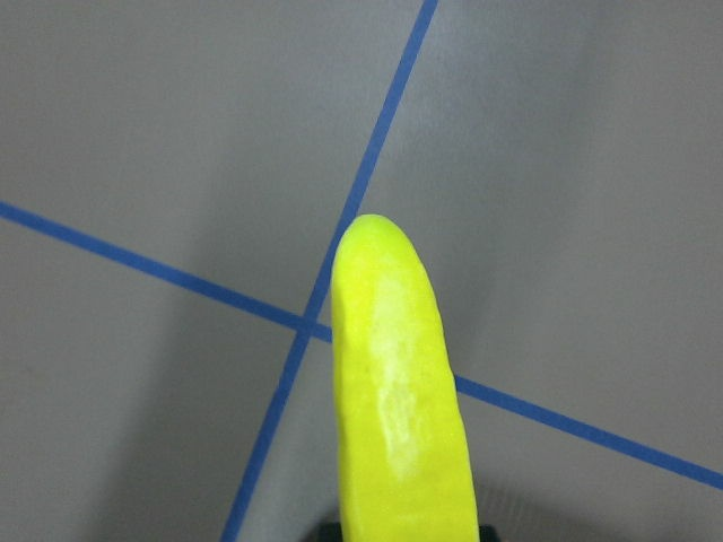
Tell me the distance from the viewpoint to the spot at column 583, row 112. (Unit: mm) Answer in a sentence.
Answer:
The spot at column 583, row 112 sits 377 millimetres from the camera.
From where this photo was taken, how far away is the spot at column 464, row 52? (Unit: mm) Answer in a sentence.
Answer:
The depth of the spot at column 464, row 52 is 379 millimetres.
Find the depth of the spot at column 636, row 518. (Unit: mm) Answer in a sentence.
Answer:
In this image, the depth of the spot at column 636, row 518 is roughly 350 millimetres.
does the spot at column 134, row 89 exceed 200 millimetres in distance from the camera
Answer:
Yes
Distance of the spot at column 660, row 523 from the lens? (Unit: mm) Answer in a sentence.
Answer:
Along the camera's viewing axis, the spot at column 660, row 523 is 350 millimetres out.
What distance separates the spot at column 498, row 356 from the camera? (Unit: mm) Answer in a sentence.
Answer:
The range from the camera to the spot at column 498, row 356 is 358 millimetres.
